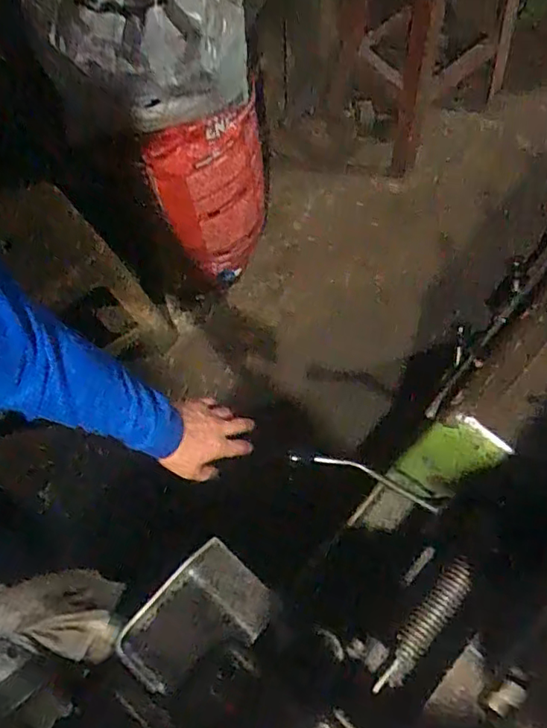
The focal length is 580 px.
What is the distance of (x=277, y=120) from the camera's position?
1.666m

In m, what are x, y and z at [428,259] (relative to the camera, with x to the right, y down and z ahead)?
(0.454, -0.306, 1.690)

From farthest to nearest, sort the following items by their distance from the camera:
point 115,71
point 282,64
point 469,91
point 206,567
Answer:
point 282,64, point 469,91, point 115,71, point 206,567

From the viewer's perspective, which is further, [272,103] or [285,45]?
[272,103]

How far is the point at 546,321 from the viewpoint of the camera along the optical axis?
0.750m

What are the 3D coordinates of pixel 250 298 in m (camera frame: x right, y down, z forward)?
(-0.065, -0.189, 1.658)

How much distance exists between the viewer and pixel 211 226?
4.546 feet

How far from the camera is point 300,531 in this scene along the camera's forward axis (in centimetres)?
105.1

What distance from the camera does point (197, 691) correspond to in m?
0.538

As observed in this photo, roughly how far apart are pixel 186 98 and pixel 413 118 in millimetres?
648

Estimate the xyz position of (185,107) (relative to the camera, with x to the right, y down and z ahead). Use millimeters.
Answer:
(-167, -484, 1093)

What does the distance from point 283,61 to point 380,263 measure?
617 mm

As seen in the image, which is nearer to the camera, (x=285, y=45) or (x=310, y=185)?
(x=285, y=45)

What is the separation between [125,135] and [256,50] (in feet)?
2.021

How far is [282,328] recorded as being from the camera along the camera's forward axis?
165.5 centimetres

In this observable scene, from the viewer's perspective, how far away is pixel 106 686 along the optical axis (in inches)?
20.94

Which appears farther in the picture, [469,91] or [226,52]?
[469,91]

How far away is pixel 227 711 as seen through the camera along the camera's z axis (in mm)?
531

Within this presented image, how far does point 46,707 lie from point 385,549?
632mm

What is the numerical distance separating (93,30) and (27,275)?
1.560ft

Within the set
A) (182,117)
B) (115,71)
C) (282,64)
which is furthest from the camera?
(282,64)

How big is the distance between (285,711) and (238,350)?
1190mm

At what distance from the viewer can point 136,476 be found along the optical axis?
1002mm
